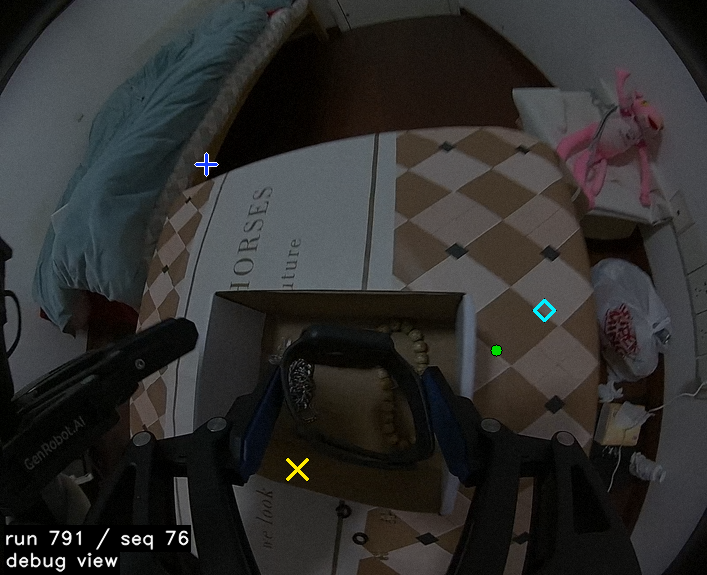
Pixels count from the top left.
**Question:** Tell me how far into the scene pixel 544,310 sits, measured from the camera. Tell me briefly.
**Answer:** The camera is 0.171 m from pixel 544,310.

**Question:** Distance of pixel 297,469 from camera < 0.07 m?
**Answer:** No.

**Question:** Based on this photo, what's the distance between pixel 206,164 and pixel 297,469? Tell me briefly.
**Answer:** Roughly 0.657 m in a straight line.

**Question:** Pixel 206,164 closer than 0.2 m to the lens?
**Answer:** No.

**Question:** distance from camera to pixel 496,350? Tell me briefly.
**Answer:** Depth: 0.178 m.

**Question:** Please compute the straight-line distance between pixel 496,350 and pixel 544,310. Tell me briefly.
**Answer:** Close to 0.051 m.

